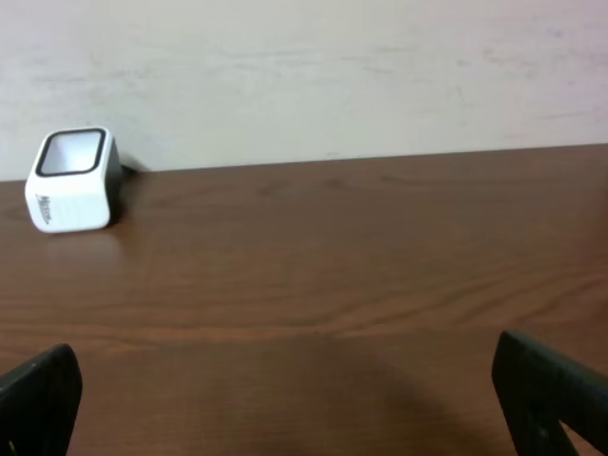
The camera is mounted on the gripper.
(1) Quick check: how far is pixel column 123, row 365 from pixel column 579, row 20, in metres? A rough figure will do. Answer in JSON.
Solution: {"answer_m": 0.68}
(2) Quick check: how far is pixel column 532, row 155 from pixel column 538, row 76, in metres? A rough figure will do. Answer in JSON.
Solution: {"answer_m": 0.11}
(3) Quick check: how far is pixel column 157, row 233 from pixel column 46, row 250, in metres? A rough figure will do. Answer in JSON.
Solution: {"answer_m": 0.12}
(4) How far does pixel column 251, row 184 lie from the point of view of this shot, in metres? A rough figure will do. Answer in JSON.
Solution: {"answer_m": 0.55}
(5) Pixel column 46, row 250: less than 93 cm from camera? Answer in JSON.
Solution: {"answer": true}
